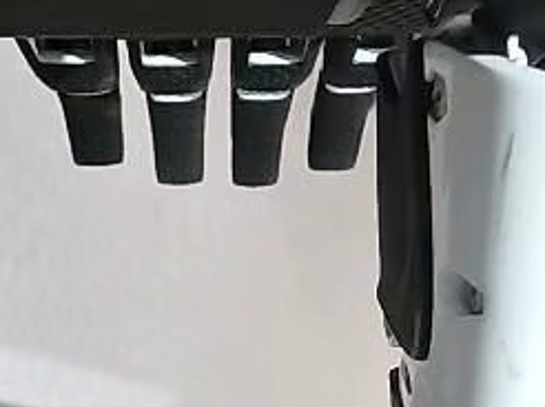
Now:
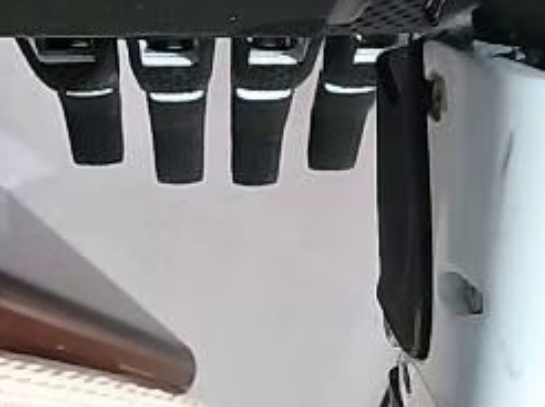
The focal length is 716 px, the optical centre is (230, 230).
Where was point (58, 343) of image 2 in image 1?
out of view
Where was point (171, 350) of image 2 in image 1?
out of view
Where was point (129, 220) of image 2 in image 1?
out of view
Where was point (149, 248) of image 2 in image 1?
out of view
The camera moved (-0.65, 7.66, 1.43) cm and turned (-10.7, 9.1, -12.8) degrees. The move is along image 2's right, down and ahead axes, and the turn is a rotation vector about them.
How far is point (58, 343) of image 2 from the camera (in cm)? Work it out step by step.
Same point in image 1: out of view, so can't triangulate
Depth ≈ 42.8 cm
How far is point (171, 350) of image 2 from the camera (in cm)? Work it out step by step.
Same point in image 1: out of view, so can't triangulate
Depth ≈ 52.4 cm
